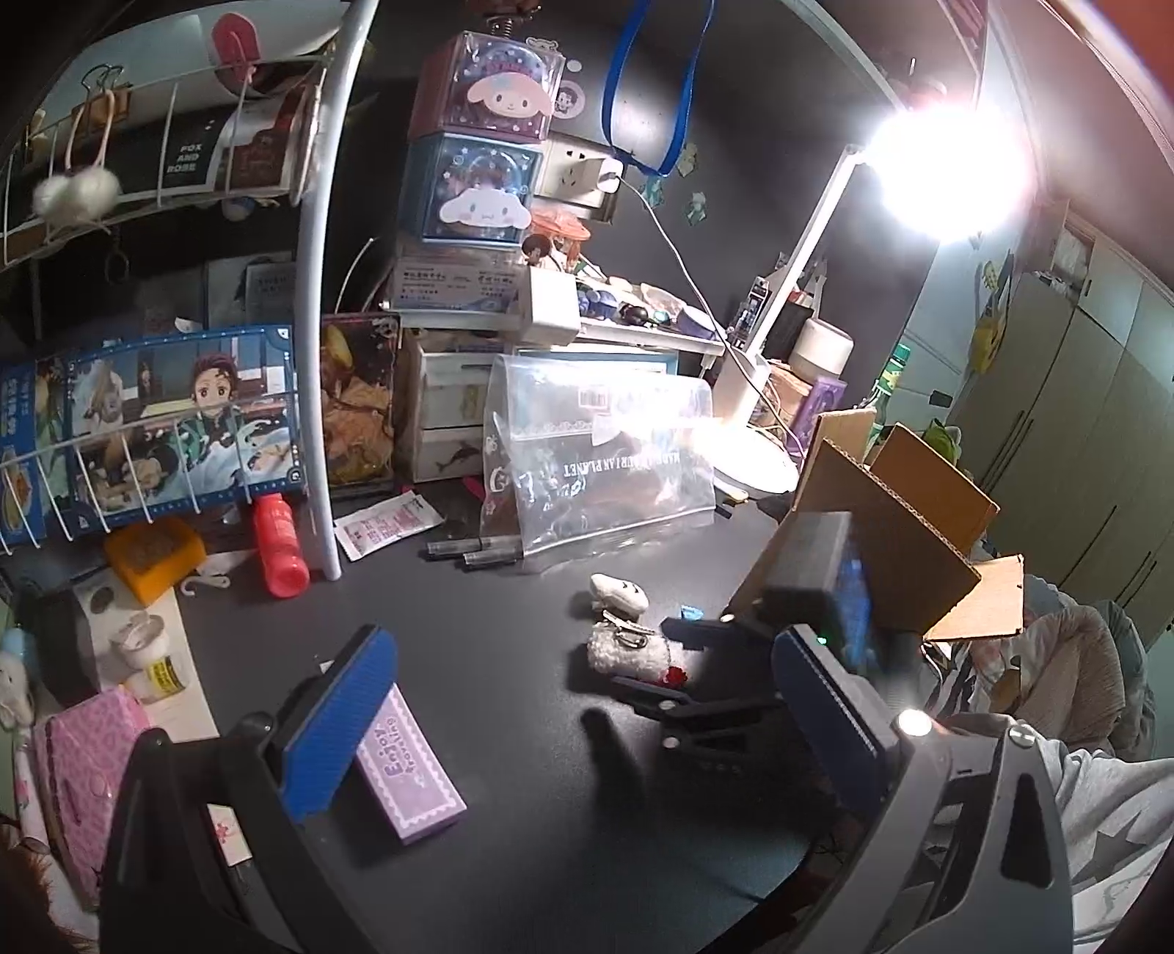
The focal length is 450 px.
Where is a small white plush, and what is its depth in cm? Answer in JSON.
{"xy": [618, 593], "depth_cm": 32.0}
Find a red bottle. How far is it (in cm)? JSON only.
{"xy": [279, 544], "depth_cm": 25.3}
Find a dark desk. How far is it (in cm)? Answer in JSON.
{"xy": [514, 808], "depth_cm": 20.0}
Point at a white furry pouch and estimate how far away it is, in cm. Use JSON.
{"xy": [624, 650], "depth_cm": 27.7}
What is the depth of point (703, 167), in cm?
47.6
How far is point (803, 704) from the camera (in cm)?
9.0
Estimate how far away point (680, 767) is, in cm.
24.2
